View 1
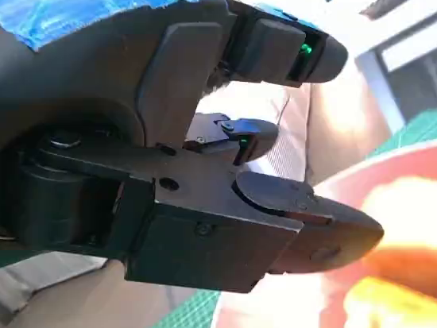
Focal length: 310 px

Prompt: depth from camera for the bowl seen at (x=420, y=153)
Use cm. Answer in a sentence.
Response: Looking through the camera, the bowl seen at (x=420, y=153) is about 18.8 cm away.

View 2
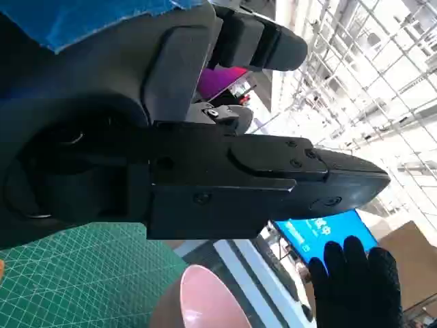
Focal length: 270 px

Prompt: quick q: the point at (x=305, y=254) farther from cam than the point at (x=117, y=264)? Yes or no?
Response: yes

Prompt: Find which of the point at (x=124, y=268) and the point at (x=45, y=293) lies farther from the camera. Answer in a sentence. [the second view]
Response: Comparing how far the point at (x=124, y=268) and the point at (x=45, y=293) are from the camera, the farther is the point at (x=124, y=268).

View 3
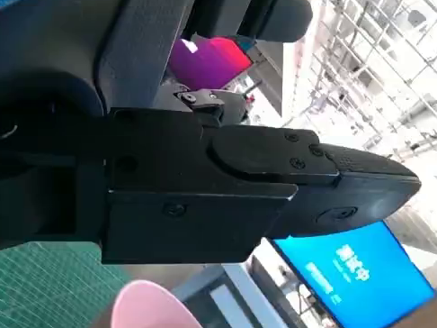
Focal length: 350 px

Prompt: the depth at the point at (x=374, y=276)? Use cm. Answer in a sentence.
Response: The image puts the point at (x=374, y=276) at a depth of 118.0 cm.

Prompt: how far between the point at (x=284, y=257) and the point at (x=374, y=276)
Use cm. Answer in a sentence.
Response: The distance from the point at (x=284, y=257) to the point at (x=374, y=276) is 29.7 cm.

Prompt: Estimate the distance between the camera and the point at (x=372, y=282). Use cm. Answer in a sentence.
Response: The camera sees the point at (x=372, y=282) at a depth of 117.9 cm.

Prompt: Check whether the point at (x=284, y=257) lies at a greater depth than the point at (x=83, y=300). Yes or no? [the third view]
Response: yes

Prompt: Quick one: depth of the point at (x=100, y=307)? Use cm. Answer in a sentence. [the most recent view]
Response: The point at (x=100, y=307) is at a depth of 41.0 cm.

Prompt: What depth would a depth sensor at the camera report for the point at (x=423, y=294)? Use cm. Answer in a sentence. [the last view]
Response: The distance from the camera to the point at (x=423, y=294) comes out to 118.0 cm.

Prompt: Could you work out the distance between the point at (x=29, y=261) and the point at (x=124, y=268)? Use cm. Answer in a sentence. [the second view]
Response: The Euclidean distance from the point at (x=29, y=261) to the point at (x=124, y=268) measures 14.7 cm.

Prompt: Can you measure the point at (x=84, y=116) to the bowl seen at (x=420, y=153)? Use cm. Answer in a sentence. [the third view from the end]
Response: Measured in 3D, the distance from the point at (x=84, y=116) to the bowl seen at (x=420, y=153) is 19.5 cm.

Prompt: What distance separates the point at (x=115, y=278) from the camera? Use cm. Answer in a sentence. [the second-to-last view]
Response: The depth of the point at (x=115, y=278) is 36.2 cm.

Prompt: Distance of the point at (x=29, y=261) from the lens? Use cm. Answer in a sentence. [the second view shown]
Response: From the lens, the point at (x=29, y=261) is about 26.6 cm away.

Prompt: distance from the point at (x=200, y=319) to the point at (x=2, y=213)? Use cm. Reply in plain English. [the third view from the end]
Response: Straight-line distance, the point at (x=200, y=319) to the point at (x=2, y=213): 30.5 cm.

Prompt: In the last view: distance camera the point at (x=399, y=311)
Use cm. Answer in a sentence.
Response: The point at (x=399, y=311) lies at roughly 117.7 cm from the camera.

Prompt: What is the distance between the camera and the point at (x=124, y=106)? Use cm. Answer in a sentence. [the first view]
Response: In camera coordinates, the point at (x=124, y=106) has a depth of 6.6 cm.

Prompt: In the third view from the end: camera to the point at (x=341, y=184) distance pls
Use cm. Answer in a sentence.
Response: The depth at the point at (x=341, y=184) is 21.5 cm.

